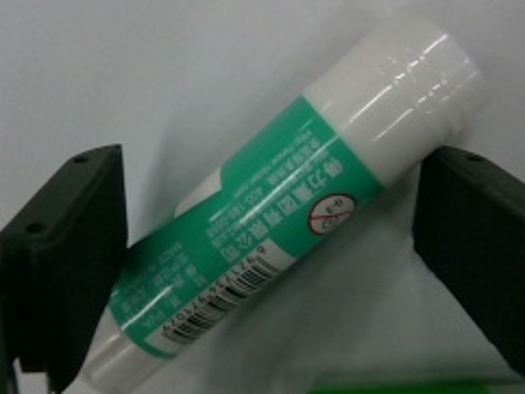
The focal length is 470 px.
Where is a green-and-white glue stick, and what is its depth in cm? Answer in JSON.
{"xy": [297, 207], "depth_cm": 9.0}
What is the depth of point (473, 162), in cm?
8.1
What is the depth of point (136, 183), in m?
0.12
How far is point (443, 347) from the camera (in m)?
0.11
